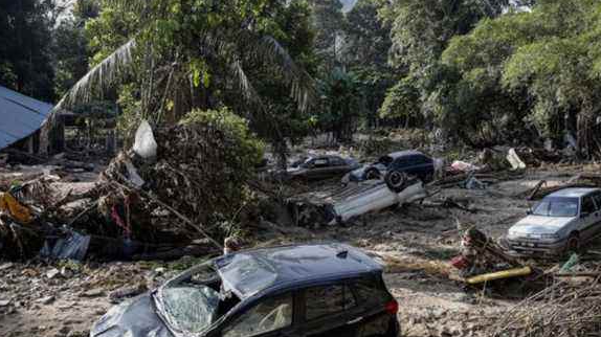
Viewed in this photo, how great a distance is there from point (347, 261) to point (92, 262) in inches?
253

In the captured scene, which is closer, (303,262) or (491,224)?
(303,262)

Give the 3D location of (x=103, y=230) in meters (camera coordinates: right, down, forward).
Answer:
(-4.20, 1.33, 11.28)

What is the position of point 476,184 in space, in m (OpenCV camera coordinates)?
(6.46, 0.60, 18.91)

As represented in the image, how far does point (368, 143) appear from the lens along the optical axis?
33.1 m

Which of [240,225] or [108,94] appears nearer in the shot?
[240,225]

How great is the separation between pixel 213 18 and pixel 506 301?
8.81m

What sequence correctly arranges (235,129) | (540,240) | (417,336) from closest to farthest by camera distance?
1. (417,336)
2. (540,240)
3. (235,129)

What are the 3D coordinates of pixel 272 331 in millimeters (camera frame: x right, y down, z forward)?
(-269, 1589, 5070)

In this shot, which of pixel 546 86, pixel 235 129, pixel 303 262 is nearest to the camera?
pixel 303 262

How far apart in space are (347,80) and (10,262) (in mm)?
27982

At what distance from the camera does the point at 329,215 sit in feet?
46.3

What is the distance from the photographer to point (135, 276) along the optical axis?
9.39 metres

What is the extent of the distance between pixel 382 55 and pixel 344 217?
47.7 meters

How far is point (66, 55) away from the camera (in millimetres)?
41794

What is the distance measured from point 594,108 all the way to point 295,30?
13.7 metres

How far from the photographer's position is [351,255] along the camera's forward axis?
6087 mm

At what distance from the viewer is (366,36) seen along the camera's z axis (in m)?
60.9

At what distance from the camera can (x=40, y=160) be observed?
26.9 meters

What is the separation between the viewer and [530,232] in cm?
1040

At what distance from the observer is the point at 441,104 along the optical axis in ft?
102

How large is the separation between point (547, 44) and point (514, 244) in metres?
15.1

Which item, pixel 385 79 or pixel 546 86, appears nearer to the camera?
pixel 546 86
